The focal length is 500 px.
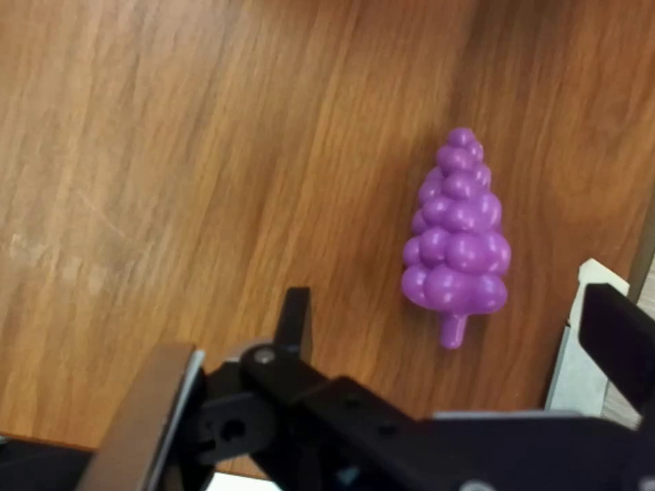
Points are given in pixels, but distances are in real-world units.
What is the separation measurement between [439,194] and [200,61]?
109mm

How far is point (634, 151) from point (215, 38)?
194mm

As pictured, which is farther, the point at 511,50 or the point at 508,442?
the point at 511,50

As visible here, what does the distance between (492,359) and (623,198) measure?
9.9 cm

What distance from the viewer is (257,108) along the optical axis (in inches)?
8.18

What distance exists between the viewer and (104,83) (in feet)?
0.66

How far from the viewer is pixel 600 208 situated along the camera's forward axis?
0.23 metres

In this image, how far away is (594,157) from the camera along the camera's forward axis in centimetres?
22.6

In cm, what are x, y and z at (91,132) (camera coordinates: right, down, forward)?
(-9.2, -4.4, 20.3)

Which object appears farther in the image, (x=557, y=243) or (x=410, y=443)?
(x=557, y=243)

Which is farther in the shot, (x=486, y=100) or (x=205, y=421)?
(x=486, y=100)

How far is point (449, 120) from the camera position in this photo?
0.711 feet

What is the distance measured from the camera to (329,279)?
8.58 inches

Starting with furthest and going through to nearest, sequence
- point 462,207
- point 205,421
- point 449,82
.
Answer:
point 449,82, point 462,207, point 205,421

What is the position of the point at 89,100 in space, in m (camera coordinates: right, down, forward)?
(-0.092, -0.056, 0.202)

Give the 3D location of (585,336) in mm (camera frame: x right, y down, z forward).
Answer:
(79, 28, 147)

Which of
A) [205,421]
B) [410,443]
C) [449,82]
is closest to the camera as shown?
[410,443]

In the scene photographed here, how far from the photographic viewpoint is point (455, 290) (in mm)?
187

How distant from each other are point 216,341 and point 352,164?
95mm

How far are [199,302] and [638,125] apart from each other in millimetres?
216

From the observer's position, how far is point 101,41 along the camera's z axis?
0.656ft

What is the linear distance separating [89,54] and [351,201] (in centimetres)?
11.6

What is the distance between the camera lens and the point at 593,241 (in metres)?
0.23
